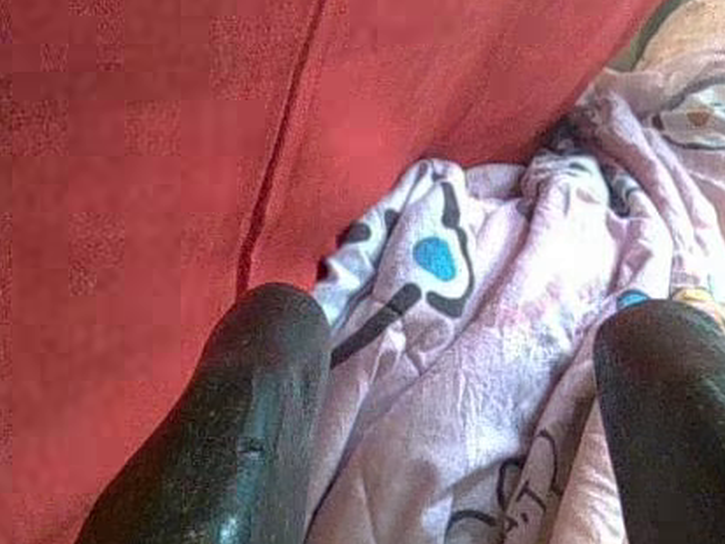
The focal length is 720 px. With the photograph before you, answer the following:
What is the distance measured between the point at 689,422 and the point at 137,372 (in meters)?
0.140

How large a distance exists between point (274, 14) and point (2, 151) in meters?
0.060

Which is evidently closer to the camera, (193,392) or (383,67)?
(193,392)

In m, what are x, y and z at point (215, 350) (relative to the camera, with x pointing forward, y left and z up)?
(0.089, 0.018, -0.010)

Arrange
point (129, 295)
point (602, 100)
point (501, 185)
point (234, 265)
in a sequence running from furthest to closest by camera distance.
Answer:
point (602, 100), point (501, 185), point (234, 265), point (129, 295)

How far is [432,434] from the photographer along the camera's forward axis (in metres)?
0.331

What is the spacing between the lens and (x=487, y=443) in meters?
0.338

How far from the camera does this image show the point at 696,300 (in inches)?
16.19

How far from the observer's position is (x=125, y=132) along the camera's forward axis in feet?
0.414

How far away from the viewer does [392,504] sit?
0.324 metres

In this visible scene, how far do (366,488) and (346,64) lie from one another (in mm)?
205

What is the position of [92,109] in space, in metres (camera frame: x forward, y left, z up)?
(0.116, 0.043, 0.025)

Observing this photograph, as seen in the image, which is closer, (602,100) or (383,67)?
(383,67)

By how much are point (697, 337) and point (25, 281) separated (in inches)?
4.18

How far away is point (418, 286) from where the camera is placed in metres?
0.361

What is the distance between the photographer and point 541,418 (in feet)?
1.160

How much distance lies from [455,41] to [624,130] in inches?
17.31

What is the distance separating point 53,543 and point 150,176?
105mm

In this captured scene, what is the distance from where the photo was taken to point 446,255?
38.1cm

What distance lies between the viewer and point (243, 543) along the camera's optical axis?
0.059 m

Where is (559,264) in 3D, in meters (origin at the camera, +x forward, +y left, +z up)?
(0.414, -0.114, 0.004)

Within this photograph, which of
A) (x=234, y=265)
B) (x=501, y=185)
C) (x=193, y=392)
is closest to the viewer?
(x=193, y=392)

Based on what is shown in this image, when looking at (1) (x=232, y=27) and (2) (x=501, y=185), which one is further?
(2) (x=501, y=185)
